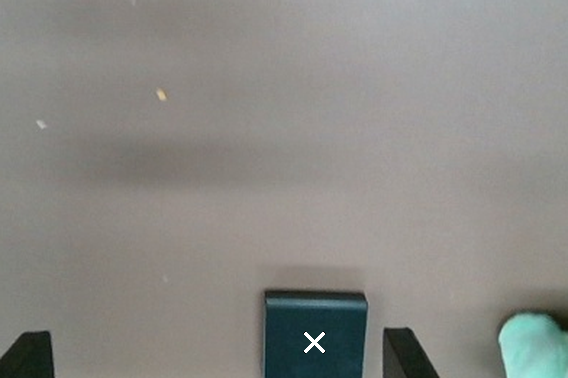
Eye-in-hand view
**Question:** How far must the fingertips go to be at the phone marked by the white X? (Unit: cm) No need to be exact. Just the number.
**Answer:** 25

